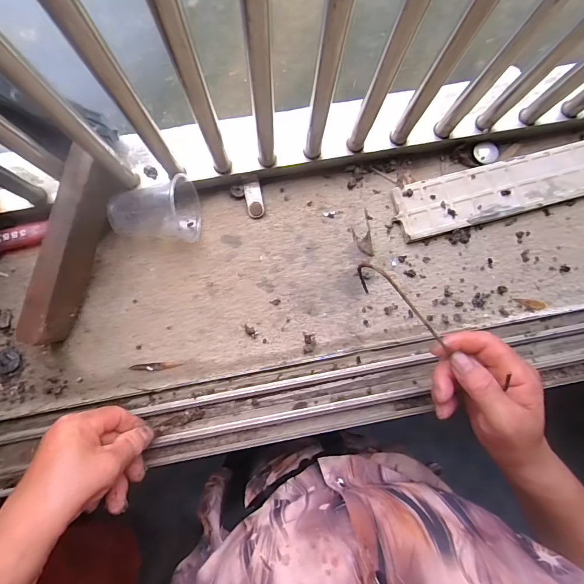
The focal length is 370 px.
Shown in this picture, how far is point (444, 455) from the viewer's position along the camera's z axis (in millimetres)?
534

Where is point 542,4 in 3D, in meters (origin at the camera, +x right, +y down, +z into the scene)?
(0.171, -0.196, 0.252)

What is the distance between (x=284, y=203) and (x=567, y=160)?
330 millimetres

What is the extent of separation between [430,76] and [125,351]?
0.389m

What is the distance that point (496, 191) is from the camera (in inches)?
16.32

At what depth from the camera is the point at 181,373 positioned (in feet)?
1.274

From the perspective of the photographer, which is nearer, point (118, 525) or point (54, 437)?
point (54, 437)

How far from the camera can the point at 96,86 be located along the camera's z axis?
5.558 feet

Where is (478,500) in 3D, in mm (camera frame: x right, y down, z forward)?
(257, 287, 507)

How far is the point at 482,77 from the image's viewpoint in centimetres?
32.7

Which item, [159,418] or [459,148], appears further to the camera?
[459,148]

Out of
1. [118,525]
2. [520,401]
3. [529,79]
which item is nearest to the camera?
[520,401]

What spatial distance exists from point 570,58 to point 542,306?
0.237 meters

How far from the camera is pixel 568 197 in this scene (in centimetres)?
41.5

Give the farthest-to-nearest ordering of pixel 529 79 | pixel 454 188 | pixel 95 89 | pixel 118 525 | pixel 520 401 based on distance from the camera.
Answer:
pixel 95 89, pixel 118 525, pixel 454 188, pixel 529 79, pixel 520 401

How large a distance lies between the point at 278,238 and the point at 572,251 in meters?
0.331

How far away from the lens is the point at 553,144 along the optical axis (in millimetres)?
433

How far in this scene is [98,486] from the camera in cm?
27.2

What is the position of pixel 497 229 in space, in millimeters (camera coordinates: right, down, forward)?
(235, -71, 421)

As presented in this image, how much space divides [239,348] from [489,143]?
37.1cm

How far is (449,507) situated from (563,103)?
0.436 meters

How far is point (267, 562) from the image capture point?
0.263 m
